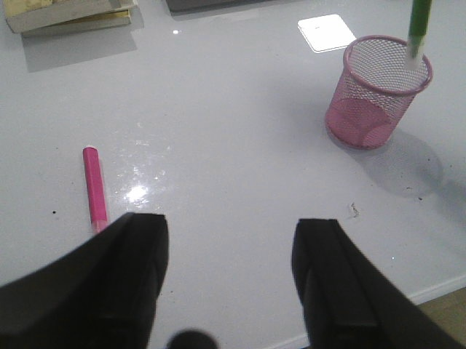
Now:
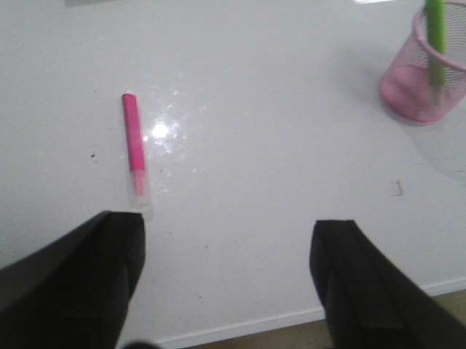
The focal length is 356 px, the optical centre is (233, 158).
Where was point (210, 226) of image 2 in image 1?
[177, 269]
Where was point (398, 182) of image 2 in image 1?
[353, 204]
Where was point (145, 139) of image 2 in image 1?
[107, 189]
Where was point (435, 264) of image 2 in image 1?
[399, 280]
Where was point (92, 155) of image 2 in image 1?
[54, 212]
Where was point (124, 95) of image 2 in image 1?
[84, 149]
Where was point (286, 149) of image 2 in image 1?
[246, 185]
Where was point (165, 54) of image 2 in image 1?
[124, 108]
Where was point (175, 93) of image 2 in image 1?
[135, 143]
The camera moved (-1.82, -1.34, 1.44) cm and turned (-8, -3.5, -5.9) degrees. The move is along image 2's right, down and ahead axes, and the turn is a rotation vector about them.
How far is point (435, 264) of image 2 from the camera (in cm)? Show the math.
Same point in image 1: (399, 280)
Lens distortion: small
With the camera's turn undone = (399, 280) rotated by (8, 3.5, 5.9) degrees = (408, 246)
Disparity in x = 408 - 435 = -27 px
Pixels from centre = 408 - 233 = 175 px
Depth = (focal length * move right - pixels from centre * move ahead) / disparity = (356 * (-1.82) - 175 * 1.44) / (-27) = (-647.92 - 252) / (-27) = -899.92 / (-27) = 33.3 cm
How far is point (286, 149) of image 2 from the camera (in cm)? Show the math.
Same point in image 1: (246, 185)
Lens distortion: small
With the camera's turn undone = (246, 185) rotated by (8, 3.5, 5.9) degrees = (268, 138)
Disparity in x = 268 - 286 = -18 px
Pixels from centre = 268 - 233 = 35 px
Depth = (focal length * move right - pixels from centre * move ahead) / disparity = (356 * (-1.82) - 35 * 1.44) / (-18) = (-647.92 - 50.4) / (-18) = -698.32 / (-18) = 38.8 cm
